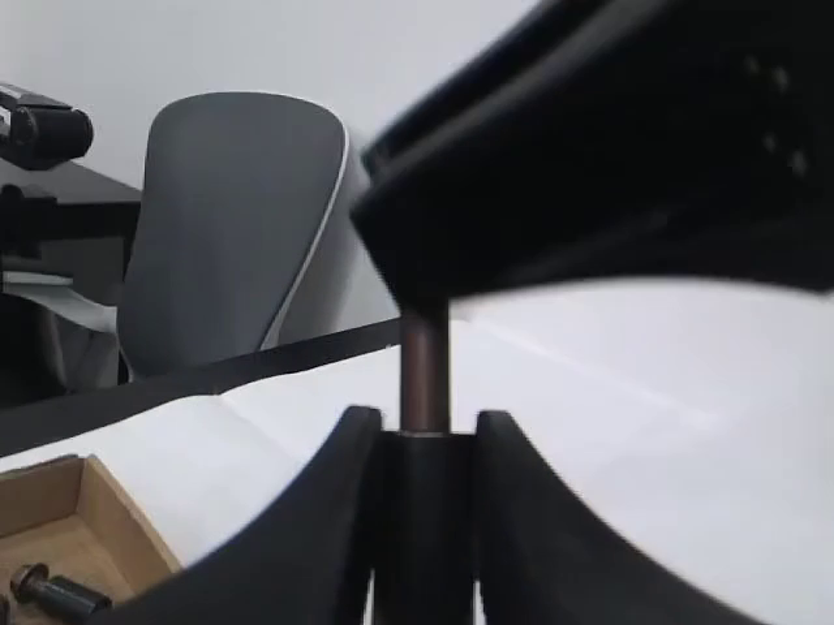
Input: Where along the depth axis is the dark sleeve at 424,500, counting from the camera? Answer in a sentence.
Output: Relative to the camera, the dark sleeve at 424,500 sits at a depth of 10.3 cm.
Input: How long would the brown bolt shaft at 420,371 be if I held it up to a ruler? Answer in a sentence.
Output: The object referred to as the brown bolt shaft at 420,371 is roughly 2.1 cm long.
